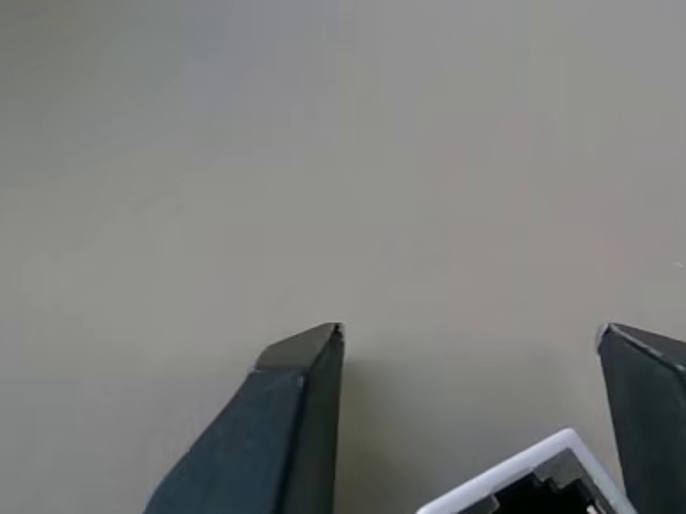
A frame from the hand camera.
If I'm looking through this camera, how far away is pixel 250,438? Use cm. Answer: around 7.0 centimetres
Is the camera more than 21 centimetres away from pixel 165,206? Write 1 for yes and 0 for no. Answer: 0
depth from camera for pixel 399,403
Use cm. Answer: around 10.4 centimetres
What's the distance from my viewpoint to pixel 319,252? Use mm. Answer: around 115 millimetres
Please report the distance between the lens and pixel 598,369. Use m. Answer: around 0.114 metres
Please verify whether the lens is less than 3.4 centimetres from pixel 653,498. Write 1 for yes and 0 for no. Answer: 0
